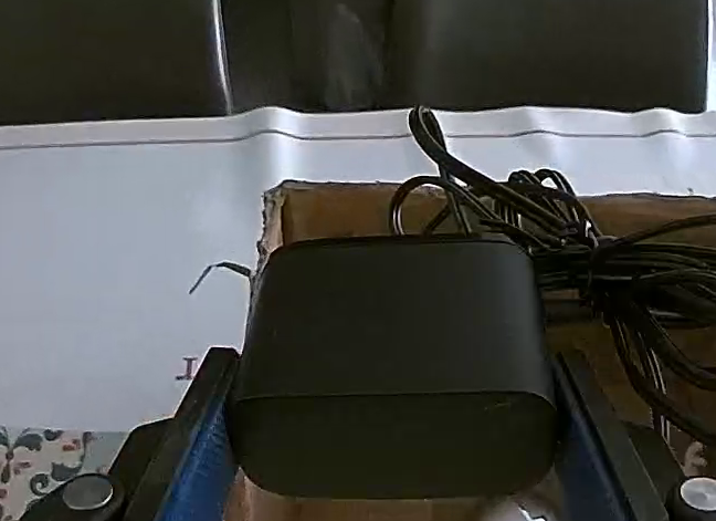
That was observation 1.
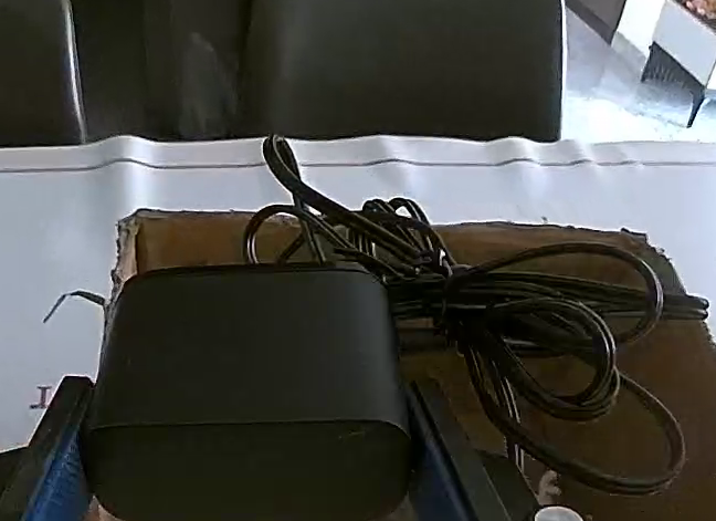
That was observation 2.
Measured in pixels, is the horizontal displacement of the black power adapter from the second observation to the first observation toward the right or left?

Right

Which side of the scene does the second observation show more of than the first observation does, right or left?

Right

